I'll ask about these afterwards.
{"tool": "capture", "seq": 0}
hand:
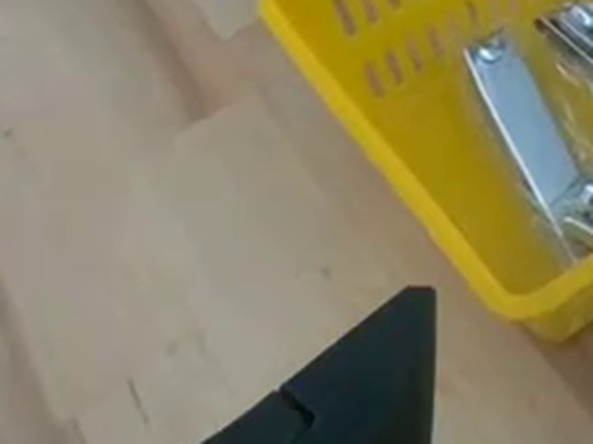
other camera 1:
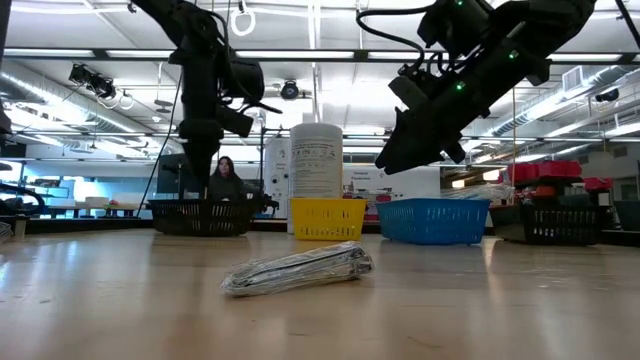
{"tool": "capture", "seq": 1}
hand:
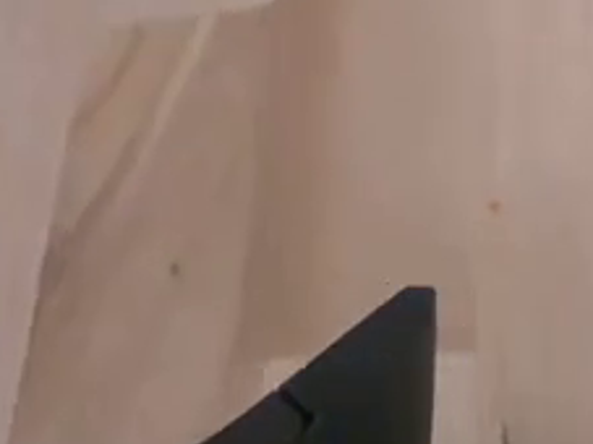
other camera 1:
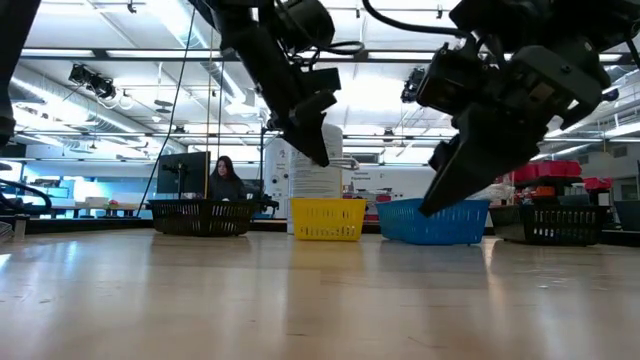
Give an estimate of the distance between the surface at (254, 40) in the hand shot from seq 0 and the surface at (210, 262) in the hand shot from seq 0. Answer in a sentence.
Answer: Taking depth into account, the surface at (254, 40) in the hand shot from seq 0 and the surface at (210, 262) in the hand shot from seq 0 are 8.2 centimeters apart.
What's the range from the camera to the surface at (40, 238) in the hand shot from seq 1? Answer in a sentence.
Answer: The depth of the surface at (40, 238) in the hand shot from seq 1 is 19.4 centimeters.
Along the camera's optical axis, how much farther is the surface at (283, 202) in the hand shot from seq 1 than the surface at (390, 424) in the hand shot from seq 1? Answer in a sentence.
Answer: From the viewpoint, the surface at (283, 202) in the hand shot from seq 1 is farther than the surface at (390, 424) in the hand shot from seq 1 by approximately 10.1 centimeters.
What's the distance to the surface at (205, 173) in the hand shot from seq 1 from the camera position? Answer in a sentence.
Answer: The distance from the camera to the surface at (205, 173) in the hand shot from seq 1 comes out to 18.4 centimeters.
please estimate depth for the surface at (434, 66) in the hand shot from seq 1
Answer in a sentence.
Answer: The distance from the camera to the surface at (434, 66) in the hand shot from seq 1 is 17.1 centimeters.
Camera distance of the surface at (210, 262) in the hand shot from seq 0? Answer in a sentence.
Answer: From where the picture was taken, the surface at (210, 262) in the hand shot from seq 0 is about 25.0 centimeters away.
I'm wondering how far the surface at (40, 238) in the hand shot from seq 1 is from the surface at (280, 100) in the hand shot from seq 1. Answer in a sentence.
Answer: Taking depth into account, the surface at (280, 100) in the hand shot from seq 1 and the surface at (40, 238) in the hand shot from seq 1 are 5.9 centimeters apart.
